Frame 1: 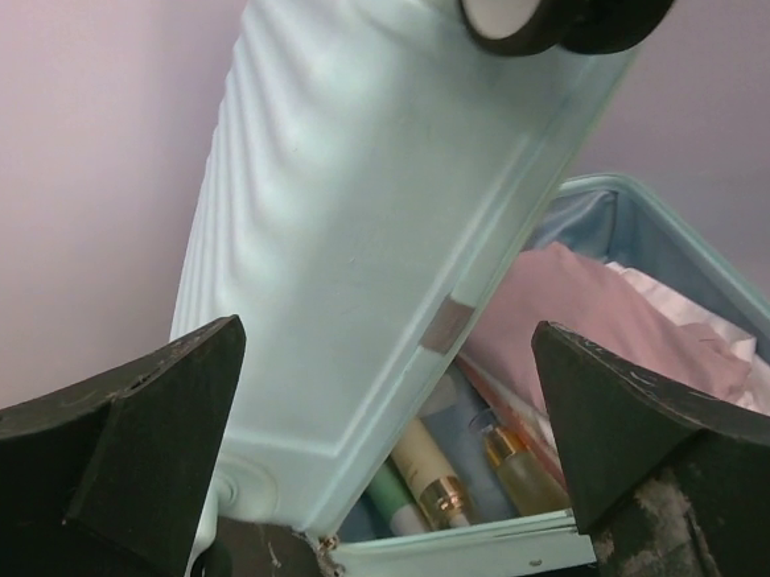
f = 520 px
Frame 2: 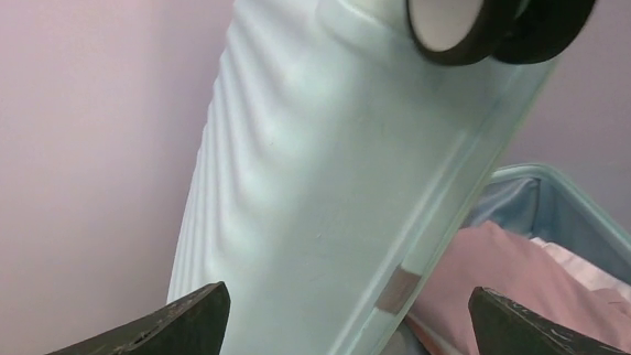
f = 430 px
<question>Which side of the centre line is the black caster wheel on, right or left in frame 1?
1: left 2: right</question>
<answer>2</answer>
